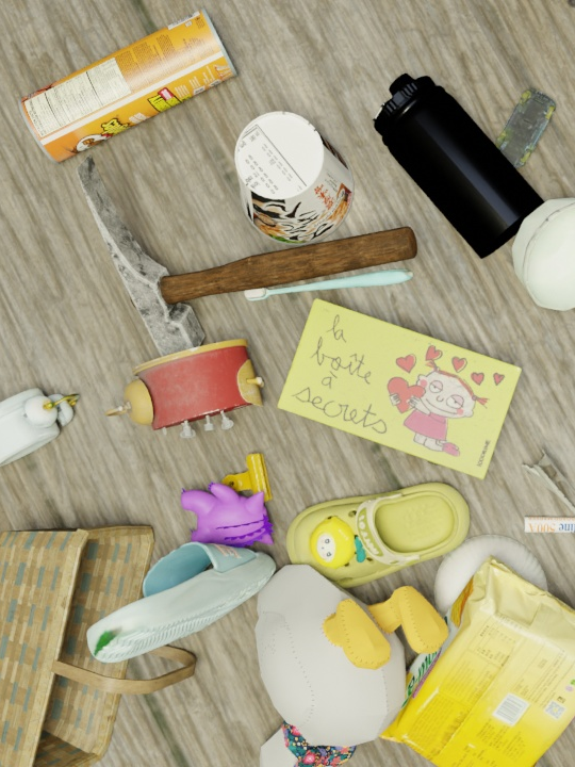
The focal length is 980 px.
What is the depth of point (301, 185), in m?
0.932
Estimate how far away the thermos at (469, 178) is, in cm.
100.6
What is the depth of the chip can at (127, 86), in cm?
102.9
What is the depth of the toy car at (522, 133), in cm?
103.4
